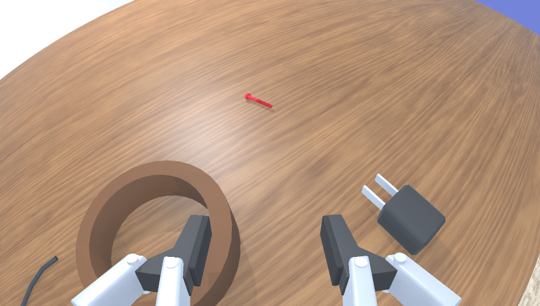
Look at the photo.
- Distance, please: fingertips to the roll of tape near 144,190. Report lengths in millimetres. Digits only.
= 94
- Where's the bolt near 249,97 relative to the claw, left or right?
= left
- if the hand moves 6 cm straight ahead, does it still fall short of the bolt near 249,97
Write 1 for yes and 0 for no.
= 1
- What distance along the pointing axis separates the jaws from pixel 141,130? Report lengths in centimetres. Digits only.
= 11.8
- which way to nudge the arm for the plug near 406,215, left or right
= right
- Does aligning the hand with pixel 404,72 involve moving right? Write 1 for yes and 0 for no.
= 1
